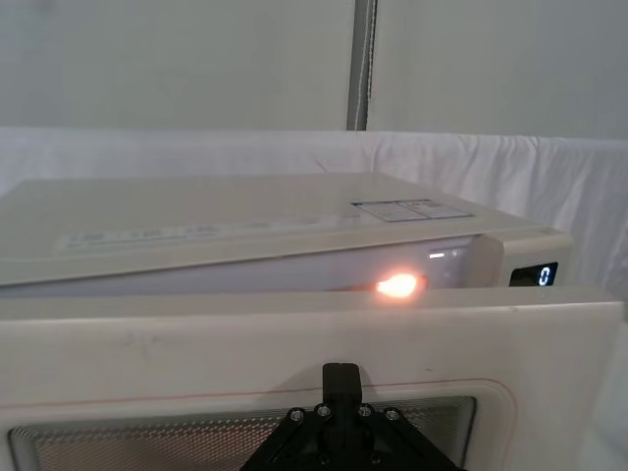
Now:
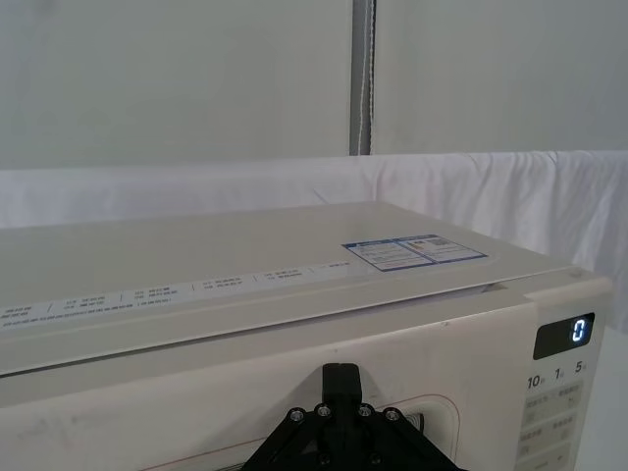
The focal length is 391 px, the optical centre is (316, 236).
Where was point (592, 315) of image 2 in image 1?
[555, 264]
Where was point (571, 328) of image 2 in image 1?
[538, 274]
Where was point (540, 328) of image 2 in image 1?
[513, 271]
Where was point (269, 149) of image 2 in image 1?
[271, 121]
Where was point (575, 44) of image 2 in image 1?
[562, 36]
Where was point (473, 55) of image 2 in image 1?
[467, 41]
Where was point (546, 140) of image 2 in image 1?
[529, 127]
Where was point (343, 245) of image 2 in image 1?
[352, 204]
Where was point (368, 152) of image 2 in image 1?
[364, 129]
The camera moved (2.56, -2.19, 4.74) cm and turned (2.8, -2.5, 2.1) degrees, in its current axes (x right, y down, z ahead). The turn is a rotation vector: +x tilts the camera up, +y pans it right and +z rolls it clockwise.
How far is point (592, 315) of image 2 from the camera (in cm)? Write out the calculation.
Same point in image 1: (555, 264)
Lens distortion: small
With the camera's turn undone = (555, 264) rotated by (-2.8, 2.5, -2.1) degrees = (581, 275)
Shift in y = 275 - 315 = -40 px
Pixels from centre = 275 - 236 = 39 px
Depth = (focal length * move down - pixels from centre * move ahead) / shift = (391 * (-2.19) - 39 * 4.74) / (-40) = (-856.29 - 184.86) / (-40) = -1041.15 / (-40) = 26.0 cm
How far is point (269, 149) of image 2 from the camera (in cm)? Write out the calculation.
Same point in image 1: (271, 121)
Lens distortion: small
With the camera's turn undone = (271, 121) rotated by (-2.8, 2.5, -2.1) degrees = (285, 143)
Shift in x = 285 - 269 = 16 px
Pixels from centre = 285 - 316 = -31 px
Depth = (focal length * move right - pixels from centre * move ahead) / shift = (391 * 2.56 - (-31) * 4.74) / 16 = (1000.96 - (-146.94)) / 16 = 1147.9 / 16 = 71.7 cm
